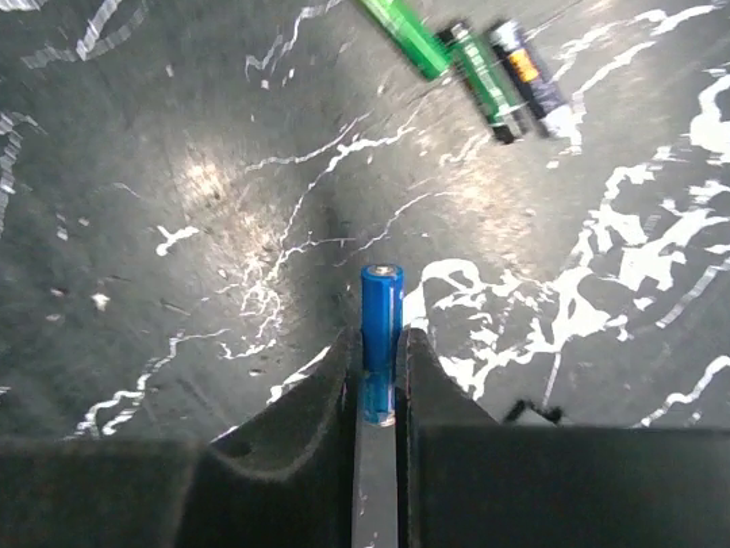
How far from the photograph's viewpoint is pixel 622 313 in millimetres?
221

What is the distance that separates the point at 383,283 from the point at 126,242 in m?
0.113

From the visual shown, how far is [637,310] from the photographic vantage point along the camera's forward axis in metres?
0.221

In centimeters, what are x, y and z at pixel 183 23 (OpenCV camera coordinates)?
(-5.6, -7.7, 18.5)

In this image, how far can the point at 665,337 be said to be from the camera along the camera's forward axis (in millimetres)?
225

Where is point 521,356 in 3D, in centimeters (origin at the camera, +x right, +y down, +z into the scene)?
(6.1, 3.2, 22.5)

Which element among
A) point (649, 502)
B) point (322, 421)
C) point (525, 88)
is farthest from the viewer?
point (525, 88)

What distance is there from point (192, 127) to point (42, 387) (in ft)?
0.361

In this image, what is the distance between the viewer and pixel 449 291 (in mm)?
215

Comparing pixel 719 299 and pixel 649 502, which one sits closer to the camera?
pixel 649 502

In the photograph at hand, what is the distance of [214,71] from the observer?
189mm

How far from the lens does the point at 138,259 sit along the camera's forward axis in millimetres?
207

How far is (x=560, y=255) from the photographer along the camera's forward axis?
8.37 inches

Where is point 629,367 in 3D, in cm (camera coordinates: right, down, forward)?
(10.7, 3.8, 22.8)

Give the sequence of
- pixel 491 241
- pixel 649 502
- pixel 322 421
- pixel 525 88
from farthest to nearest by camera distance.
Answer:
pixel 491 241 > pixel 525 88 > pixel 322 421 > pixel 649 502

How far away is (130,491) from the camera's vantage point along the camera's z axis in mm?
33

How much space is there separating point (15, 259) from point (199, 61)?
9.2 centimetres

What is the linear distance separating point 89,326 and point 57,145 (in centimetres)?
6.3

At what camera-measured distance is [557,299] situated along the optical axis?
0.715ft

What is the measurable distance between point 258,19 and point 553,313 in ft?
0.478

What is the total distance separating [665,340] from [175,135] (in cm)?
19.8

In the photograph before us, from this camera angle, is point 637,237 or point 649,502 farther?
point 637,237

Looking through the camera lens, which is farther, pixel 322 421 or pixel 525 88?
pixel 525 88
